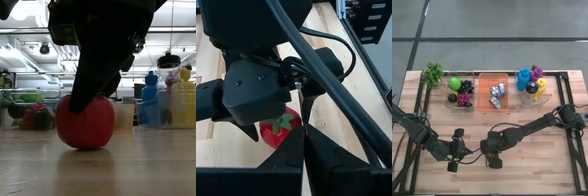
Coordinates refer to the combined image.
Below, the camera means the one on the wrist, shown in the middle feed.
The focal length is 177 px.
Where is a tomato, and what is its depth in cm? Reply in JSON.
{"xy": [279, 128], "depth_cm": 23.9}
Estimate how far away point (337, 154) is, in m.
0.068
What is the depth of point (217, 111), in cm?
20.0
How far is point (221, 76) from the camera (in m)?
0.387
